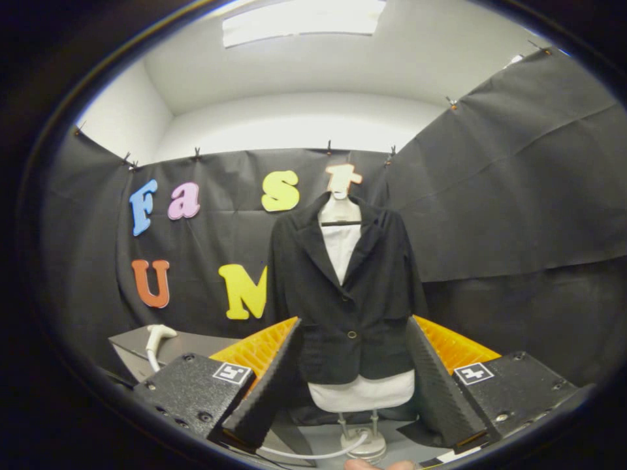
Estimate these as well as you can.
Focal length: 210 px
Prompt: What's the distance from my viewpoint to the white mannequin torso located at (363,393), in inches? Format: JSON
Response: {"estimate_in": 16.9}

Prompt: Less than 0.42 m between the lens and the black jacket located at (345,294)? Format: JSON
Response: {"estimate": false}

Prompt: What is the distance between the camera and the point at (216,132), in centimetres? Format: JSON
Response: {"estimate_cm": 139.8}

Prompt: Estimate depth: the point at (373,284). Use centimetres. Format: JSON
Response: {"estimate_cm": 56.3}

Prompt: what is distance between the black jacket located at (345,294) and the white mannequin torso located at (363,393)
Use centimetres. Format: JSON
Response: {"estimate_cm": 37.3}

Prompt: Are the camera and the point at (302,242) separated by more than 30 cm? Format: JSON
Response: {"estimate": true}

